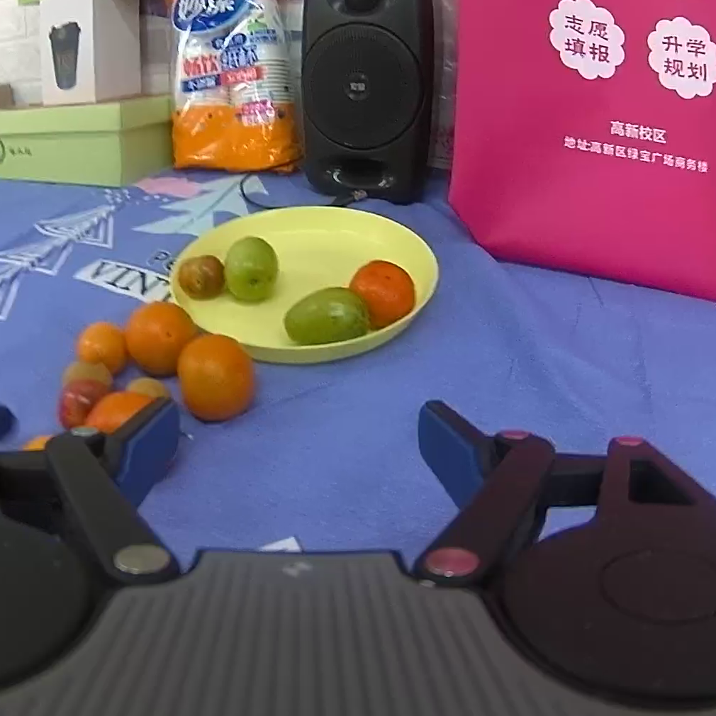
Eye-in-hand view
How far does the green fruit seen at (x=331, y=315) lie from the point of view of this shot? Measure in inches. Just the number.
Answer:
11.4
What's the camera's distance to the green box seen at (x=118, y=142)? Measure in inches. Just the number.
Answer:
21.0
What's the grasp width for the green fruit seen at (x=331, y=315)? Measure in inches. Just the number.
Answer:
1.2
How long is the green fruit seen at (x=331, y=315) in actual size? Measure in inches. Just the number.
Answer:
1.9
